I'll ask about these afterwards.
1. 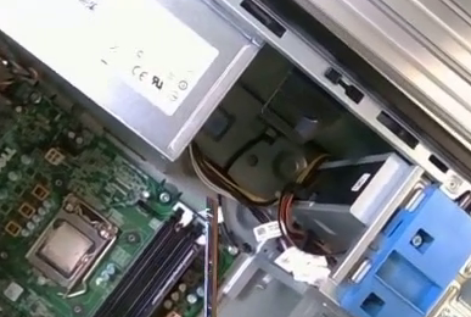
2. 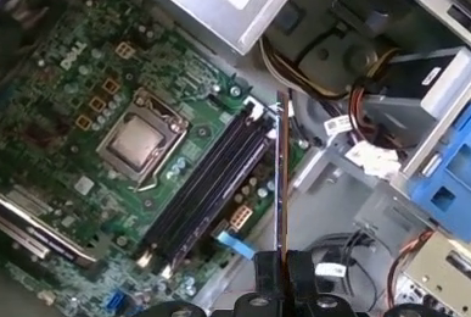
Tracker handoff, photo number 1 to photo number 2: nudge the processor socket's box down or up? up
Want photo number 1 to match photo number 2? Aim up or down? down
